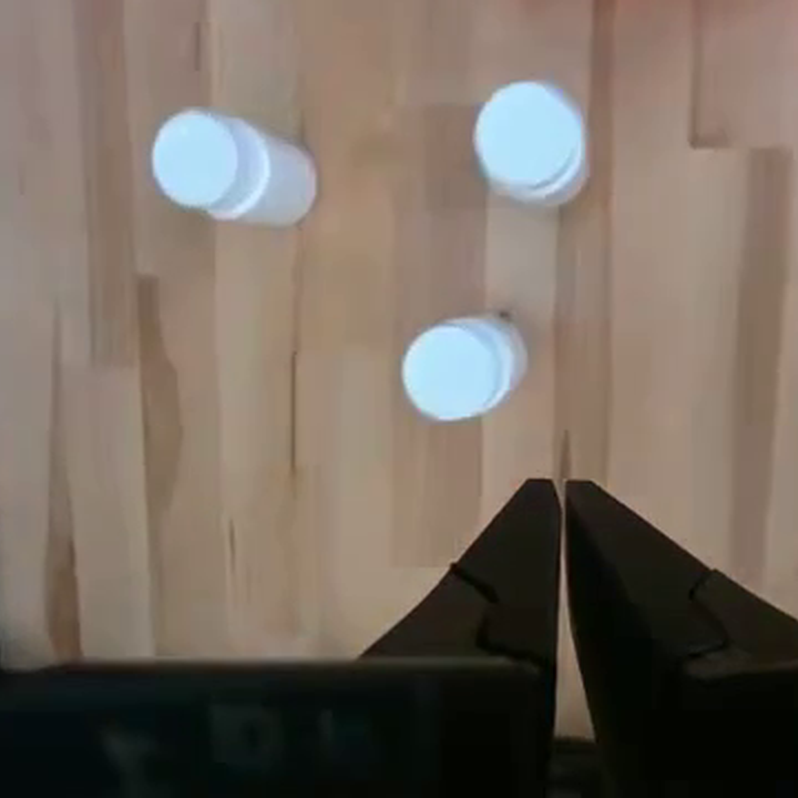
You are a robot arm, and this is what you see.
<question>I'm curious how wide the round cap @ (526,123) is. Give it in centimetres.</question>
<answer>3.7 centimetres</answer>
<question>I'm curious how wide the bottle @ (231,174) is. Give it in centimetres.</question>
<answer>3.9 centimetres</answer>
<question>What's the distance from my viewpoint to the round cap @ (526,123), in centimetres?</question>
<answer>24.8 centimetres</answer>
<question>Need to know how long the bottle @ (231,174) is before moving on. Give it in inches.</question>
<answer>2.8 inches</answer>
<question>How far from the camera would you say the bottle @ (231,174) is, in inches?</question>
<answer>10.6 inches</answer>
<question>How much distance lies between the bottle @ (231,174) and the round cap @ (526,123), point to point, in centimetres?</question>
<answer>11.1 centimetres</answer>
